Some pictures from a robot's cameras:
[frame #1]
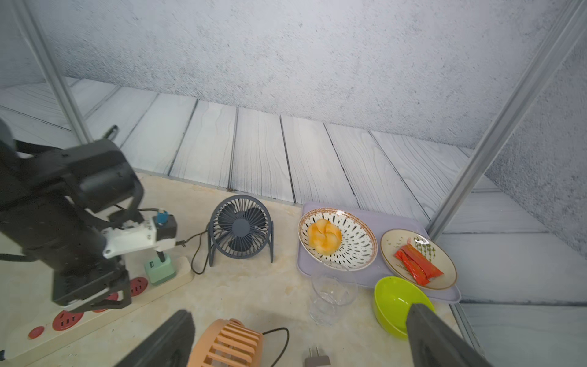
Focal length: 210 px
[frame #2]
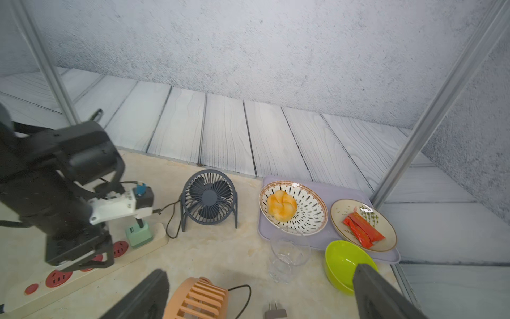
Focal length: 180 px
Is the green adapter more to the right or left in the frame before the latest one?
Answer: Left
